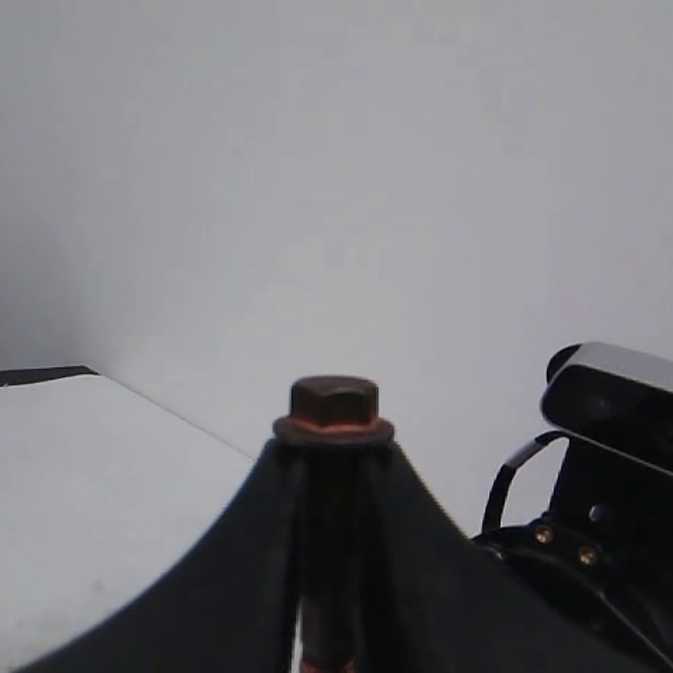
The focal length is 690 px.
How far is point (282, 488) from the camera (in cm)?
9.6
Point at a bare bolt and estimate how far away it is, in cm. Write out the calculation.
Position in the image: (327, 403)
Endpoints: (290, 402), (377, 402)
Size in the image = 377 - 290 = 87 px
Real size: about 1.4 cm
Distance = focal length * real size / size in the image = 690 * 1.4 / 87 = 11.1 cm
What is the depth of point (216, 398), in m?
0.836
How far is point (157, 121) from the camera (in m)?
0.854
